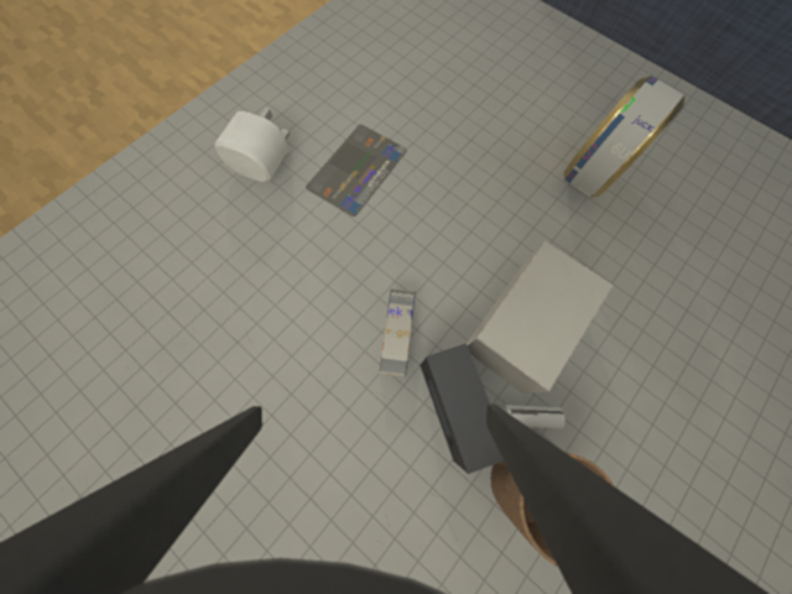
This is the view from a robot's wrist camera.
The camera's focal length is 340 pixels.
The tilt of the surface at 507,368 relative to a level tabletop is 89 degrees.
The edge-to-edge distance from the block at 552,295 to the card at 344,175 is 0.137 meters.
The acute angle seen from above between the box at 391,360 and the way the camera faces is 3 degrees.
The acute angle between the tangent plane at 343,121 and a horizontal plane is 0 degrees.
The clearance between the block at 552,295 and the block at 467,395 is 0.008 meters.
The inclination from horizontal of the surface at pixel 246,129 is 1 degree.
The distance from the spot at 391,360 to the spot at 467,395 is 0.058 meters.
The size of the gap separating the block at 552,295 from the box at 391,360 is 0.041 meters.
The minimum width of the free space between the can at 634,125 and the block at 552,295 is 0.070 meters.
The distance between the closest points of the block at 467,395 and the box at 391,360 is 0.010 meters.
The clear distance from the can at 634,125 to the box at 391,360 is 0.157 meters.
